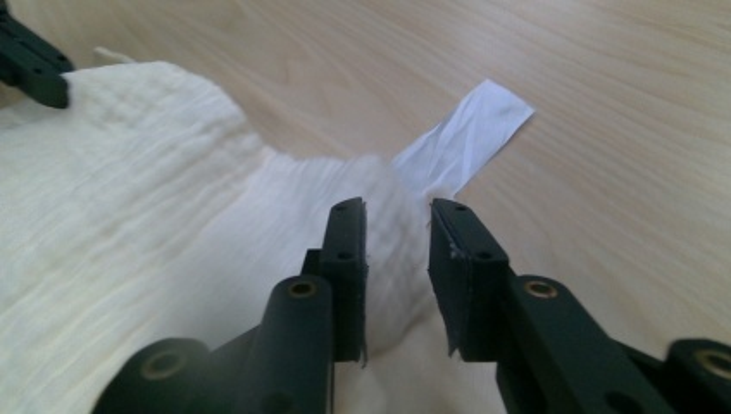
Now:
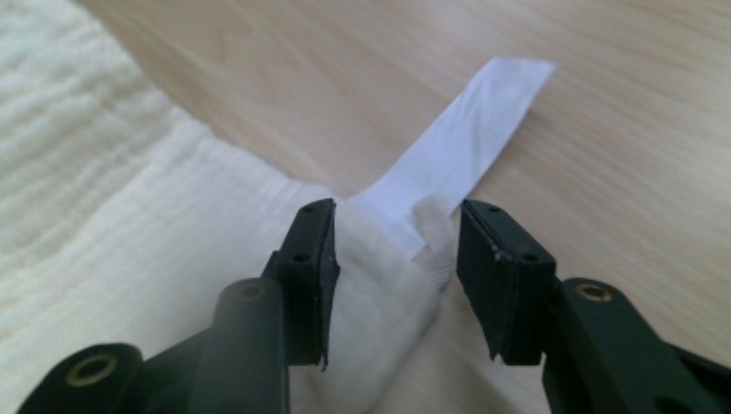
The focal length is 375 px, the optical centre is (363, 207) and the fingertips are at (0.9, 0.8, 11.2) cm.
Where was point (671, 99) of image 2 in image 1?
[673, 103]
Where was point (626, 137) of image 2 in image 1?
[629, 135]
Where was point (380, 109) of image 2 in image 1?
[416, 117]
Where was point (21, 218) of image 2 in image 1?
[155, 227]
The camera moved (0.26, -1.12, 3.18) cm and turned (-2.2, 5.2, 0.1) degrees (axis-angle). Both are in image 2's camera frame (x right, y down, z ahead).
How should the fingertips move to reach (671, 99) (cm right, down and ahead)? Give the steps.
In image 1: (673, 103)
Lens distortion: small
Without the rotation = (673, 103) rotated by (2.2, -5.2, -0.1) degrees = (622, 94)
Disparity in x = 622 - 671 = -49 px
Pixels from centre = 622 - 363 = 259 px
Depth = (focal length · move right - pixels from centre · move ahead) / disparity = (375 · 0.26 - 259 · 3.18) / (-49) = (97.5 - 823.62) / (-49) = -726.12 / (-49) = 14.8 cm
Right of the camera = (x - centre x) · depth / focal length = (671 - 363) · 14.8 / 375 = 12.2 cm
Down from the camera = (y - centre y) · depth / focal length = (99 - 207) · 14.8 / 375 = -4.3 cm
Offset = (right, down, depth) - fingertips = (12.2, -4.3, 14.8) - (0.9, 0.8, 11.2) = (11.3, -5.1, 3.6) cm
Between the fingers? no
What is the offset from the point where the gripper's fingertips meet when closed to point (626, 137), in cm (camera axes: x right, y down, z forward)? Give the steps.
In image 1: (629, 135)
Lens distortion: small
Without the rotation = (629, 135) rotated by (2.2, -5.2, -0.1) degrees = (582, 124)
Disparity in x = 582 - 626 = -44 px
Pixels from centre = 582 - 363 = 219 px
Depth = (focal length · move right - pixels from centre · move ahead) / disparity = (375 · 0.26 - 219 · 3.18) / (-44) = (97.5 - 696.42) / (-44) = -598.92 / (-44) = 13.6 cm
Right of the camera = (x - centre x) · depth / focal length = (626 - 363) · 13.6 / 375 = 9.5 cm
Down from the camera = (y - centre y) · depth / focal length = (137 - 207) · 13.6 / 375 = -2.5 cm
Offset = (right, down, depth) - fingertips = (9.5, -2.5, 13.6) - (0.9, 0.8, 11.2) = (8.6, -3.3, 2.4) cm
Between the fingers? no
